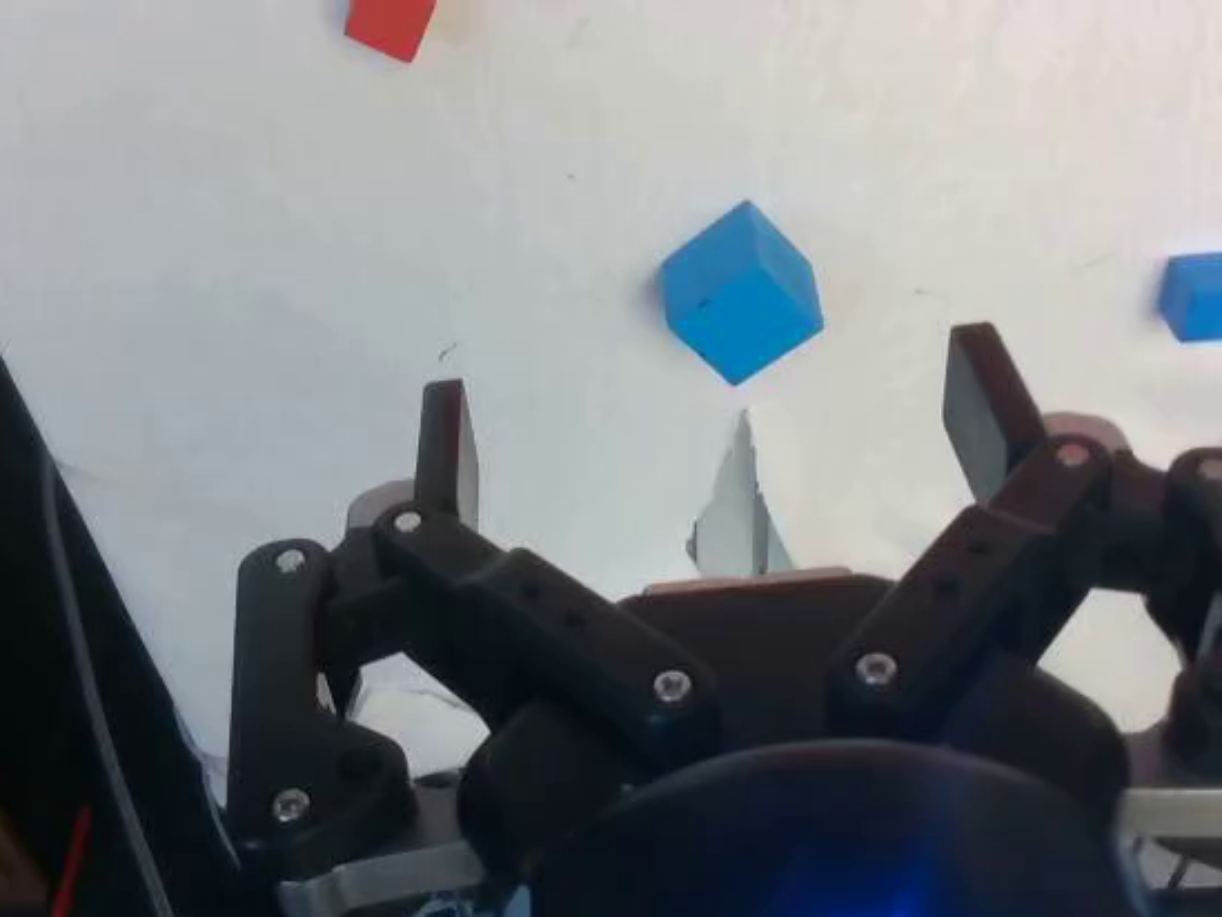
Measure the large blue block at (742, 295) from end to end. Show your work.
True span ≈ 6.7 cm
Endpoints: (683, 340), (800, 251)
Apparent span = sqrt((800 - 683)^2 + (340 - 251)^2) = 147 px
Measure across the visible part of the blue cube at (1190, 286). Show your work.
True span ≈ 3.7 cm
Endpoints: (1190, 257), (1190, 341)
Apparent span = 341 - 257 = 84 px
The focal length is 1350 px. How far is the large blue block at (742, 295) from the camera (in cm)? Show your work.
Depth = focal length * true span / apparent span = 1350 * 6.7 / 147 = 61.5 cm
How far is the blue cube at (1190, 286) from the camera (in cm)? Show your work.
Depth = focal length * true span / apparent span = 1350 * 3.7 / 84 = 59.5 cm
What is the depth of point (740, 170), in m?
0.591
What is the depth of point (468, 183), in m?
0.600
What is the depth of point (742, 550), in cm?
76.4
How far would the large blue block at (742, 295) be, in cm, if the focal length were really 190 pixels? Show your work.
Depth = focal length * true span / apparent span = 190 * 6.7 / 147 = 8.7 cm
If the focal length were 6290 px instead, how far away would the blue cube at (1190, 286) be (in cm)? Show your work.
Depth = focal length * true span / apparent span = 6290 * 3.7 / 84 = 277.1 cm
